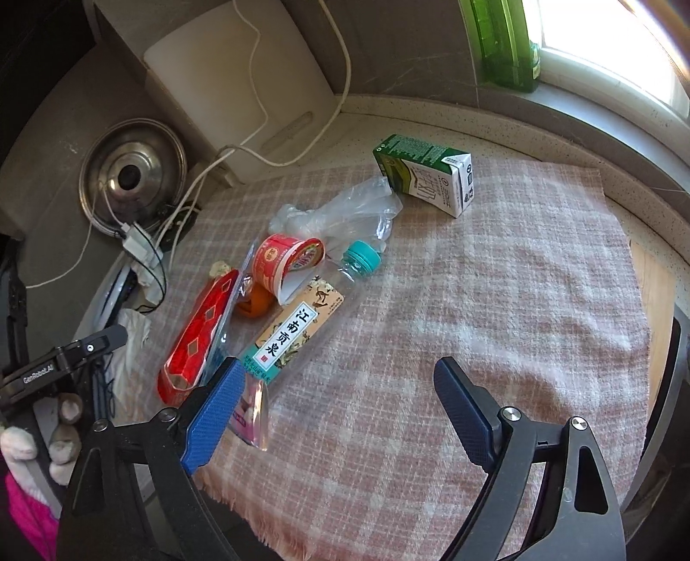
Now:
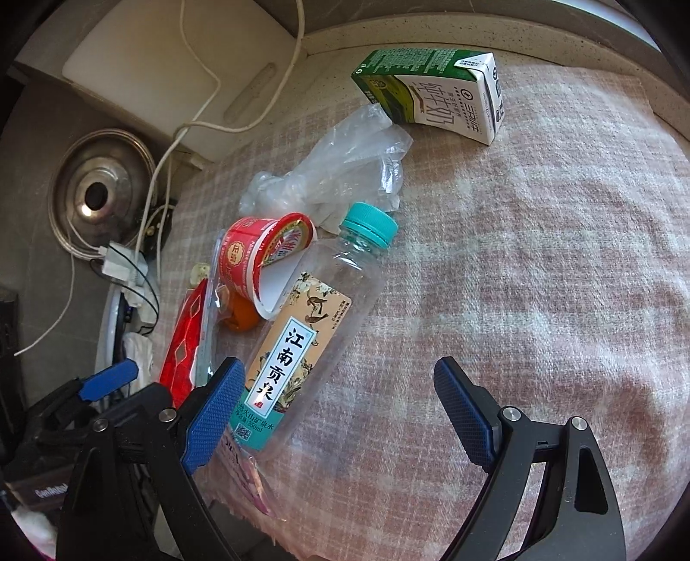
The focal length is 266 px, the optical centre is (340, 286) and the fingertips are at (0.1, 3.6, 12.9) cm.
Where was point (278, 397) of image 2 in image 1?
[280, 355]
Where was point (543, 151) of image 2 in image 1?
[492, 225]
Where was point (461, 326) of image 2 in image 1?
[411, 328]
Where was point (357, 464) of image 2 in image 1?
[325, 419]
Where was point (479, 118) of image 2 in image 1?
[451, 198]
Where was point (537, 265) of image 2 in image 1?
[469, 297]
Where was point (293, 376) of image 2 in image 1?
[294, 341]
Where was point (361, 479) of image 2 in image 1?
[327, 432]
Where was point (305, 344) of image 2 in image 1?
[308, 320]
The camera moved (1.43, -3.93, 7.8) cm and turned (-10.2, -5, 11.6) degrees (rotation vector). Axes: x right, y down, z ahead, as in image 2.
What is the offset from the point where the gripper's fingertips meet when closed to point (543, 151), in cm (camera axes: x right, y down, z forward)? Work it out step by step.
Same point in image 1: (492, 225)
Lens distortion: too large to triangulate
Depth by eye: about 12.5 cm
Right of the camera: about 13.9 cm
Down from the camera: about -9.3 cm
Offset = (right, down, depth) - fingertips = (13.9, -9.3, 12.5) - (0.1, 3.6, 12.9) = (13.8, -12.9, -0.4) cm
Between the fingers? no
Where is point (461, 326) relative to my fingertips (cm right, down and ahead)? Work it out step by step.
Same point in image 1: (411, 328)
Lens distortion: small
Without the rotation = (411, 328) rotated by (10.2, 5, -11.6) degrees = (438, 263)
Disparity in y = 263 - 326 = -63 px
Pixels from centre = 263 - 286 = -23 px
Depth = (focal length * move down - pixels from centre * move ahead) / disparity = (266 * (-3.93) - (-23) * 7.8) / (-63) = (-1045.38 - (-179.4)) / (-63) = -865.98 / (-63) = 13.7 cm
Right of the camera: about 6.8 cm
Down from the camera: about 2.2 cm
Offset = (right, down, depth) - fingertips = (6.8, 2.2, 13.7) - (0.1, 3.6, 12.9) = (6.7, -1.4, 0.8) cm
Between the fingers? no
